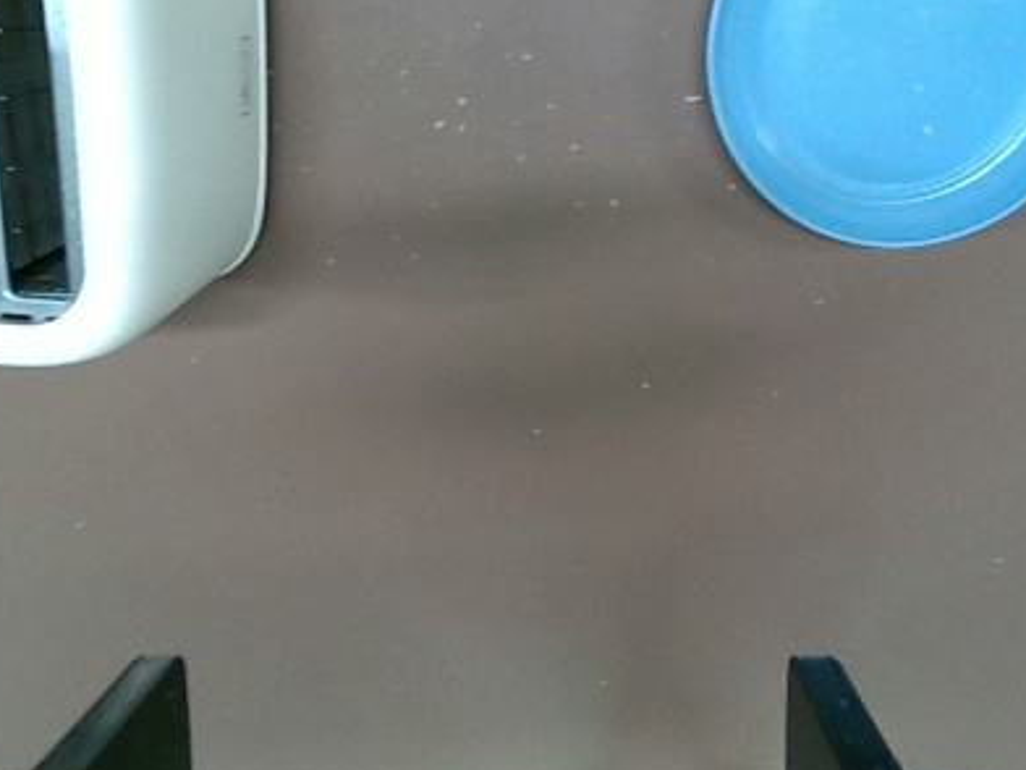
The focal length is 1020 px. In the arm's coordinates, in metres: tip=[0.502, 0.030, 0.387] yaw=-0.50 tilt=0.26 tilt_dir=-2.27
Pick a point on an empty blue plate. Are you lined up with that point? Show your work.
Empty blue plate: pixel (914, 32)
Spot straight below the gripper: (574, 158)
Error right in the picture ≈ 0.171 m
Error up in the picture ≈ 0.064 m
Picture right, in the arm's axes = (cos(yaw), sin(yaw)) = (cos(-0.50), sin(-0.50)) = (0.878, -0.479)
Picture up, in the arm's axes = (-sin(yaw), cos(yaw)) = (0.479, 0.878)
Move = error right × picture right + error up × picture up = 0.171 × (0.878, -0.479) + 0.064 × (0.479, 0.878) = (0.181, -0.026) m
Target = tip + move = (0.502, 0.030) + (0.181, -0.026) = (0.683, 0.004) m
Length of the move = √(0.181² + (-0.026)²) = 0.183 m
Lined up (within 0.02 m)? 0.183 ≥ 0.02, so no
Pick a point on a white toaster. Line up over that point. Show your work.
White toaster: pixel (132, 48)
Spot straight below the gripper: (574, 158)
Error right in the picture ≈ -0.158 m
Error up in the picture ≈ 0.076 m
Picture right, in the arm's axes = (cos(yaw), sin(yaw)) = (cos(-0.50), sin(-0.50)) = (0.878, -0.479)
Picture up, in the arm's axes = (-sin(yaw), cos(yaw)) = (0.479, 0.878)
Move = error right × picture right + error up × picture up = -0.158 × (0.878, -0.479) + 0.076 × (0.479, 0.878) = (-0.102, 0.142) m
Target = tip + move = (0.502, 0.030) + (-0.102, 0.142) = (0.400, 0.172) m
Length of the move = √((-0.102)² + 0.142²) = 0.175 m
Lined up already (within 0.02 m)? 0.175 ≥ 0.02, so no
